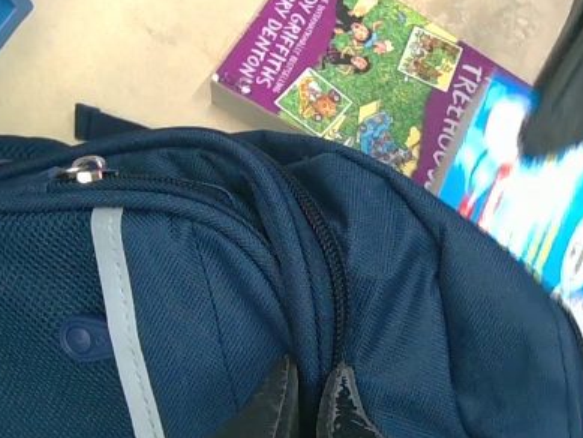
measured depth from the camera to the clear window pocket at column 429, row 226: Not in frame
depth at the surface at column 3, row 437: 157 millimetres
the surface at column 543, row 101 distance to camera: 224 millimetres
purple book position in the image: column 351, row 57
